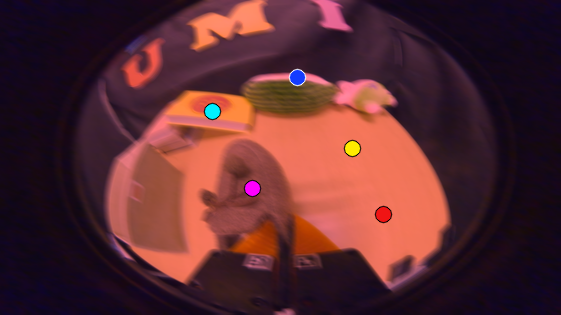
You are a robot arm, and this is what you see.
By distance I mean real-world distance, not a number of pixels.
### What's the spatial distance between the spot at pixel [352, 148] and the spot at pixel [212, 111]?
The distance is about 41.1 cm.

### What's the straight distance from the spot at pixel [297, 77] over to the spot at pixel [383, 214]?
Around 43.7 cm.

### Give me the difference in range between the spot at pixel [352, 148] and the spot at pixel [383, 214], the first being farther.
Around 11.9 cm deeper.

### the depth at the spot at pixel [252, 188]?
Looks like 12.0 cm.

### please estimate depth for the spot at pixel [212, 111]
36.3 cm.

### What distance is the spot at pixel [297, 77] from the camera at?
Estimated at 32.9 cm.

